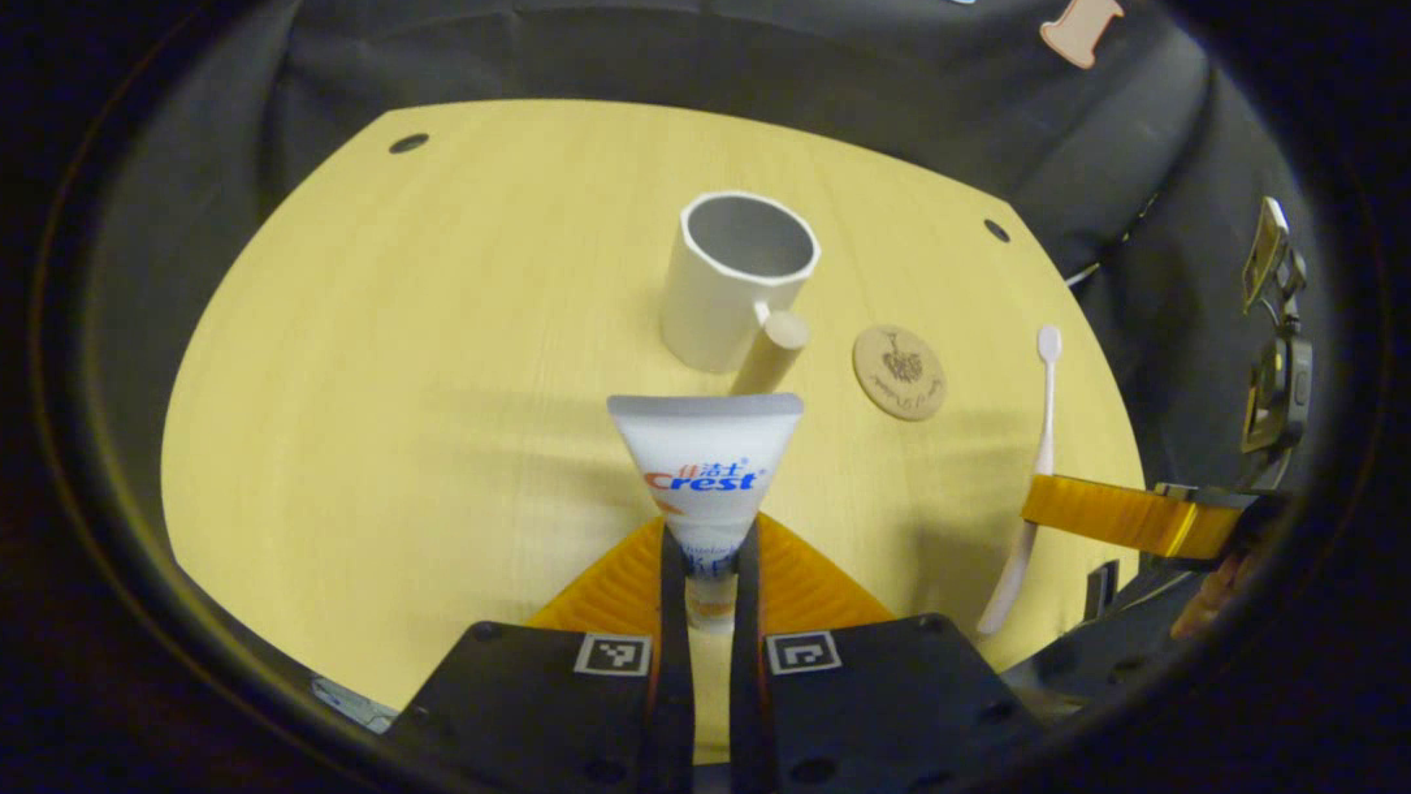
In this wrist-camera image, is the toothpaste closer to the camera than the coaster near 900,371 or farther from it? closer
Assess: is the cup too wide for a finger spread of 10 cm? no
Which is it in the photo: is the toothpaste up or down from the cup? down
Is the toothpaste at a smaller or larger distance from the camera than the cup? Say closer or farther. closer
